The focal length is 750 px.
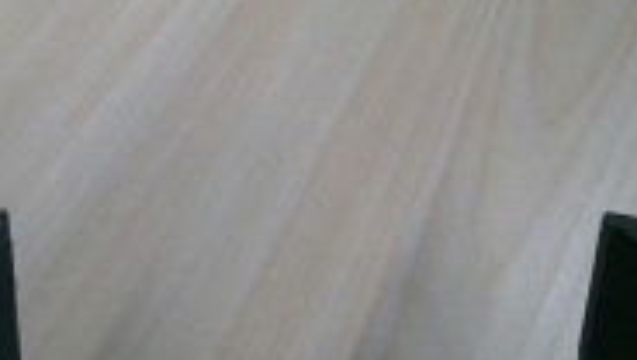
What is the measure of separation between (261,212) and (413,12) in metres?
0.061

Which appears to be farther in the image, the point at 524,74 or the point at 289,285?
the point at 524,74

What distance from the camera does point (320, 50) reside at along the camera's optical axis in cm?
16.1

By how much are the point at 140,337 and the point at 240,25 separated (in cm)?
7.0

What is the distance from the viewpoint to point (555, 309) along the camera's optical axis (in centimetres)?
14.4

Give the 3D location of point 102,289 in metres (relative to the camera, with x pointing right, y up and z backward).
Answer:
(-0.038, -0.019, -0.127)

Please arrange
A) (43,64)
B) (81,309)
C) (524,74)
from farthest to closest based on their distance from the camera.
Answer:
(524,74) > (43,64) > (81,309)

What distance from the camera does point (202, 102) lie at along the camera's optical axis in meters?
0.149

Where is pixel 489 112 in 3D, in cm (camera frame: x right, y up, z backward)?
(3.5, 1.4, -16.2)

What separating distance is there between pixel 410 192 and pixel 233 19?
0.052 metres

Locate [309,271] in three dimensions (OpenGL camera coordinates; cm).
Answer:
(-0.2, -1.7, -13.7)

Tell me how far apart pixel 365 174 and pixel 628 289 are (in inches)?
2.62

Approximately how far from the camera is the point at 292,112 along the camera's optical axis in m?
0.152

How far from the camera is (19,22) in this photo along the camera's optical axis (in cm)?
14.8

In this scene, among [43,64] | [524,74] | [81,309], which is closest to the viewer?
[81,309]

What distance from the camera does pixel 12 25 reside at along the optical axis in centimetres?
14.7

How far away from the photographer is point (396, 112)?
157mm

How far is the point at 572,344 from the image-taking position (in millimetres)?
141

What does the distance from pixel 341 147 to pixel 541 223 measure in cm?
4.2

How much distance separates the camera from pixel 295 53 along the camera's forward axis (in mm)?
159

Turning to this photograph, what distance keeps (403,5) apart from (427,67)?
0.055 ft

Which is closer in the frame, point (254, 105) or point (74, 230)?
point (74, 230)

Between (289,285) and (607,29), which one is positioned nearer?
(289,285)
